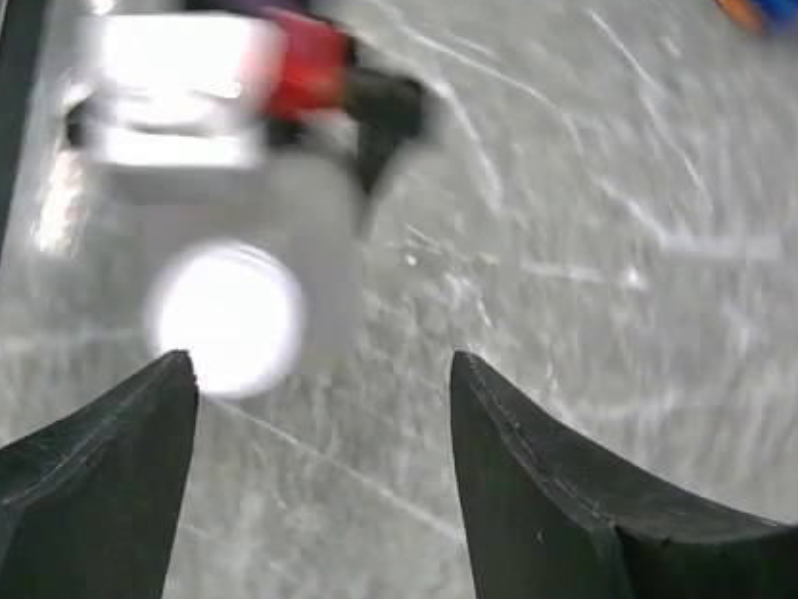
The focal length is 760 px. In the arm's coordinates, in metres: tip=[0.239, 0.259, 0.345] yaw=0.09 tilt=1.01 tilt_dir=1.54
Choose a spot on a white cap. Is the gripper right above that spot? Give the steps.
White cap: at (227, 306)
Where the gripper would land: (290, 372)
Gap right in the picture ≈ -0.017 m
Gap up in the picture ≈ 0.018 m
Picture right, in the arm's axes = (cos(yaw), sin(yaw)) = (cos(0.09), sin(0.09)) = (0.996, 0.090)
Picture up, in the arm's axes = (-sin(yaw), cos(yaw)) = (-0.090, 0.996)
Move = gap right × picture right + gap up × picture up = -0.017 × (0.996, 0.090) + 0.018 × (-0.090, 0.996) = (-0.019, 0.016) m
New position = tip + move = (0.239, 0.259) + (-0.019, 0.016) = (0.220, 0.275) m
Distance to move = √((-0.019)² + 0.016²) = 0.025 m
Lined up (within 0.02 m)? 0.025 ≥ 0.02, so no
